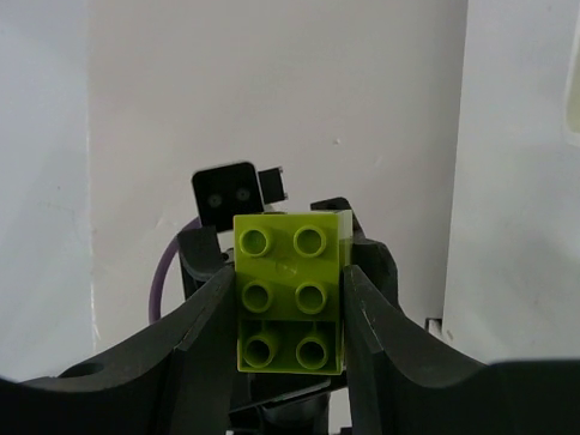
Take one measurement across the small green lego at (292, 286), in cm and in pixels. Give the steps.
Actual size ≈ 4.6 cm
Endpoints: (292, 215), (292, 372)
Size in pixels = 372 − 215 = 157 px
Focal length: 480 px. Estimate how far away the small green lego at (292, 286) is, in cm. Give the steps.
Depth = focal length × actual size ÷ size in pixels = 480 × 4.6 ÷ 157 = 14.1 cm
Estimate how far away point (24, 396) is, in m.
0.04
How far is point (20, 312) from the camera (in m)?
0.82
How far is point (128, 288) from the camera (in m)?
0.76
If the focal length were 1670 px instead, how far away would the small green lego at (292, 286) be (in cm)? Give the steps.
Depth = focal length × actual size ÷ size in pixels = 1670 × 4.6 ÷ 157 = 48.9 cm
